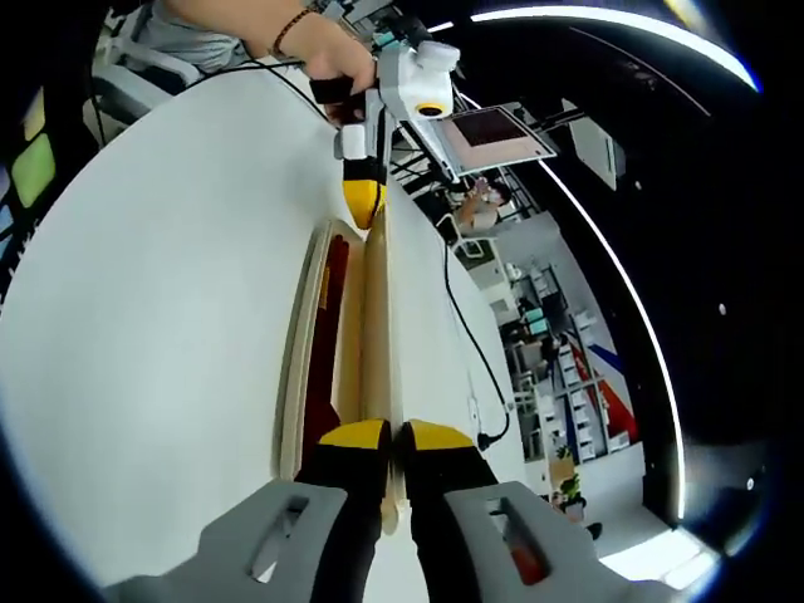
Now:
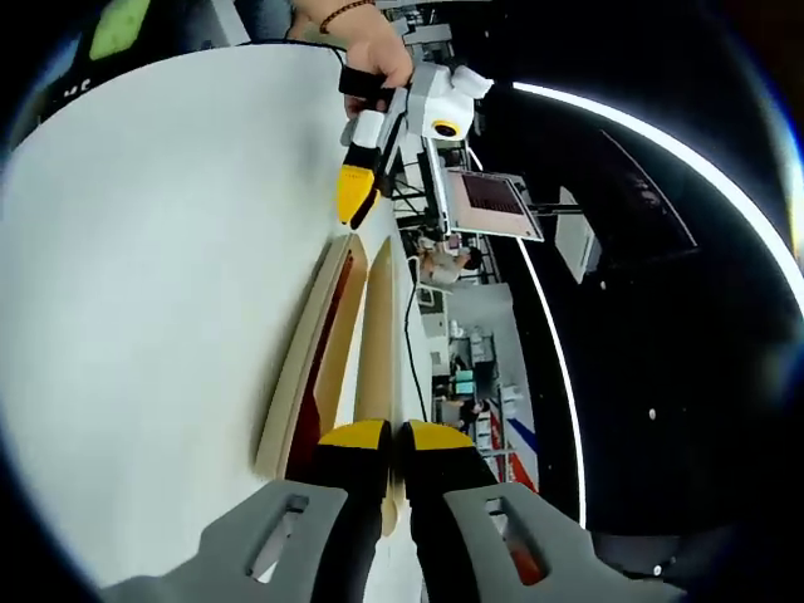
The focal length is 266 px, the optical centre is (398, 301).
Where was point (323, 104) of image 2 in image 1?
[261, 114]
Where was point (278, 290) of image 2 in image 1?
[262, 308]
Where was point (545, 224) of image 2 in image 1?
[557, 137]
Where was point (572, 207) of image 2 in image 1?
[574, 112]
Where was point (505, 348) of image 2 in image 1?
[566, 275]
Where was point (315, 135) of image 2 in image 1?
[261, 144]
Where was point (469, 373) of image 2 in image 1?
[538, 311]
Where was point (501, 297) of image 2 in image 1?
[547, 226]
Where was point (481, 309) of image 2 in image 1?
[531, 244]
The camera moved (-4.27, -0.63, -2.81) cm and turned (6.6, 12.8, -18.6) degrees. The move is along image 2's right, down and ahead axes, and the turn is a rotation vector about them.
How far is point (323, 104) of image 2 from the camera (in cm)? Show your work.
Same point in image 1: (261, 114)
Lens distortion: too large to triangulate
Estimated depth: about 23.7 cm
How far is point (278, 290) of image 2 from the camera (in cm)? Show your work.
Same point in image 1: (262, 308)
Lens distortion: too large to triangulate
Estimated depth: about 16.7 cm
